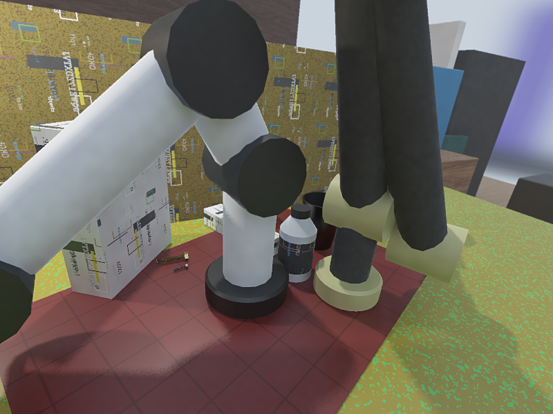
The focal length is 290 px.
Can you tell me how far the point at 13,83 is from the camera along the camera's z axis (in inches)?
23.72

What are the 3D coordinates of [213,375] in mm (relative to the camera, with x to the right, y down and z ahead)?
(-66, 177, 304)

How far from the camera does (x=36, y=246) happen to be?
0.244 meters

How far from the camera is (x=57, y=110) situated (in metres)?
0.653

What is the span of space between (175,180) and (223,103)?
25.15 inches

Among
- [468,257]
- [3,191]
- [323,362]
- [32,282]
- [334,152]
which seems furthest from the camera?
[334,152]

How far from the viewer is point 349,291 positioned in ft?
1.287

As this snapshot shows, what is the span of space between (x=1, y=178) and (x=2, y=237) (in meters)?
0.590

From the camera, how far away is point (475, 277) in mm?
510

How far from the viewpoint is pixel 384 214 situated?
1.117 feet

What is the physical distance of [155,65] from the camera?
9.49 inches

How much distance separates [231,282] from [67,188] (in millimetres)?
220

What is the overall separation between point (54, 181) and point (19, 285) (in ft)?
0.302

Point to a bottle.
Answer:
(297, 243)

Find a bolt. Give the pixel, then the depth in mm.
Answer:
[173, 258], 476 mm

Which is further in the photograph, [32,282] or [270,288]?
[270,288]

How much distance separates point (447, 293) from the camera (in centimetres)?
46.3

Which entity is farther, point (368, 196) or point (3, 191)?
point (368, 196)

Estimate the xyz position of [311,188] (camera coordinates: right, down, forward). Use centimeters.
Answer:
(13.3, -7.3, 110.3)
